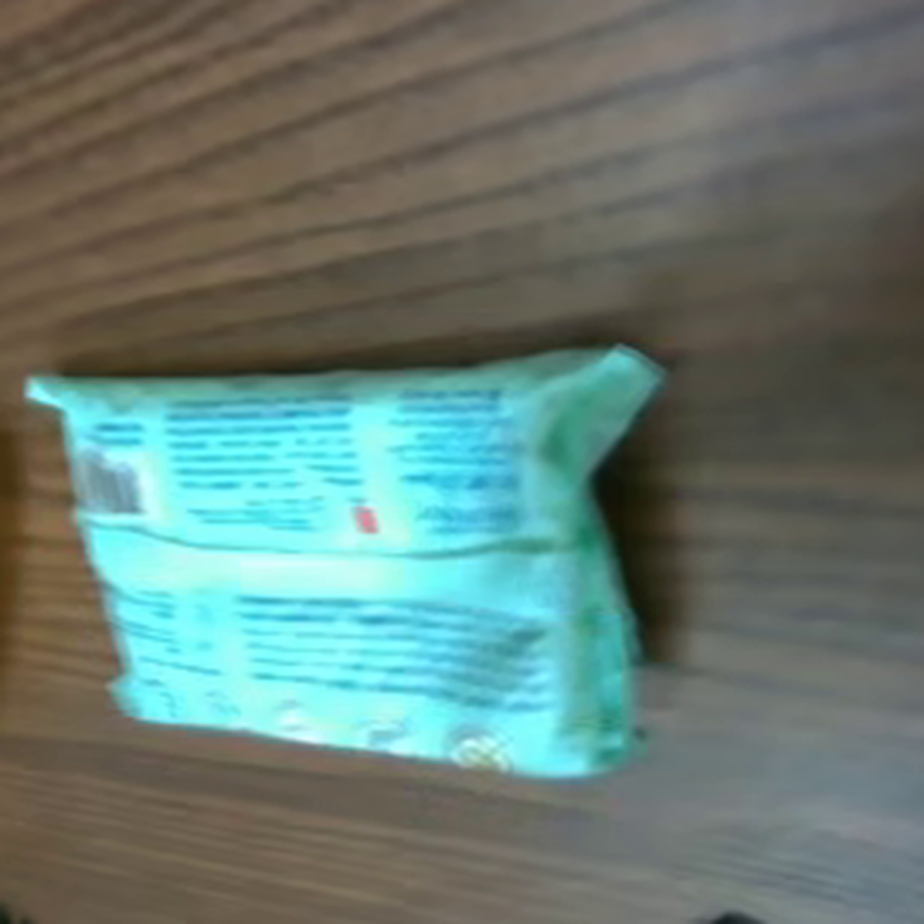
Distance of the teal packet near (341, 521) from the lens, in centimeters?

About 19 centimeters

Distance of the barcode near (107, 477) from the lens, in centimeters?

About 21 centimeters

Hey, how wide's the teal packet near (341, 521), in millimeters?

About 68 millimeters

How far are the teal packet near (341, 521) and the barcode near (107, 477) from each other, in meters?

About 0.05 meters

